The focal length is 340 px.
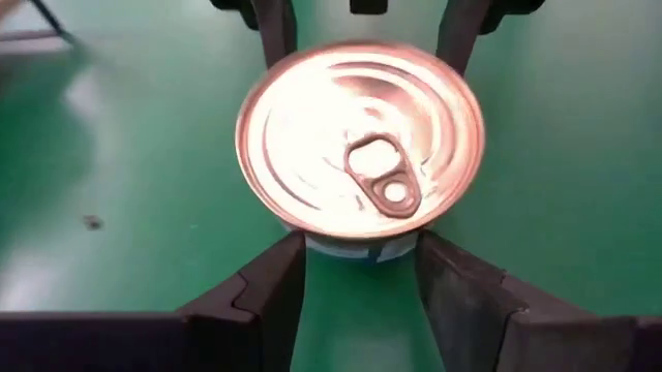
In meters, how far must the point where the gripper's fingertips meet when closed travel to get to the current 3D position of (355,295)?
0.040

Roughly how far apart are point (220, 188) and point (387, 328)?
0.363 feet

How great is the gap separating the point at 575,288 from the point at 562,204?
0.041 meters

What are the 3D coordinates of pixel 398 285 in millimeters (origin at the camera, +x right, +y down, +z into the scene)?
(27, 41, 141)

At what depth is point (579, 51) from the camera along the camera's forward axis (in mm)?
218

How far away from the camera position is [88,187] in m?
0.191

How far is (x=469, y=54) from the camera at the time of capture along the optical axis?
140 mm

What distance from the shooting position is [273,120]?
0.383 ft

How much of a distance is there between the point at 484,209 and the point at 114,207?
0.192 m

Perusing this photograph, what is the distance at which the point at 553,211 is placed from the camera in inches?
6.04

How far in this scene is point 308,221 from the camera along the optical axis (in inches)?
3.98

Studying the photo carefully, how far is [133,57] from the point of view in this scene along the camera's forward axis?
10.62 inches

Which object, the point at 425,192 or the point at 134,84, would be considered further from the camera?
the point at 134,84

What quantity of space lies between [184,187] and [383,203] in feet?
0.417

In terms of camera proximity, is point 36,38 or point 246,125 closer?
point 246,125

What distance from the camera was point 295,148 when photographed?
113mm

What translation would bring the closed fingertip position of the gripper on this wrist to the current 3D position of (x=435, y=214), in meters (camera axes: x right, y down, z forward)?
(0.020, -0.011, -0.010)

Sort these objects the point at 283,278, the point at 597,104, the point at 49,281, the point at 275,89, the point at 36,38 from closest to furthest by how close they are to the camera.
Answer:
1. the point at 283,278
2. the point at 275,89
3. the point at 49,281
4. the point at 597,104
5. the point at 36,38

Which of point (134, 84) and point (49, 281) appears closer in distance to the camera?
point (49, 281)

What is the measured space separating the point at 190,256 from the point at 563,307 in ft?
0.485

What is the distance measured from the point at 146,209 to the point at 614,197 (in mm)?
232

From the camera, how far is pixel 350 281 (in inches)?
5.67

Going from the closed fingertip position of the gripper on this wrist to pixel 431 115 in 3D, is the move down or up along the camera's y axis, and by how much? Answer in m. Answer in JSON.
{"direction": "up", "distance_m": 0.044}

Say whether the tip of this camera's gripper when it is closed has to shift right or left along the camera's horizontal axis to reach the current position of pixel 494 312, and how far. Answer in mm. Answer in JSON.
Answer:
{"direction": "right", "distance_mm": 20}

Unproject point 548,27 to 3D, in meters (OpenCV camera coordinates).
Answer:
(0.154, -0.116, 0.237)

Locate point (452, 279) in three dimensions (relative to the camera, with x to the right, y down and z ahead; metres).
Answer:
(0.028, 0.021, 0.078)

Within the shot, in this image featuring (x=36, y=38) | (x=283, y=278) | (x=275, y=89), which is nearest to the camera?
(x=283, y=278)
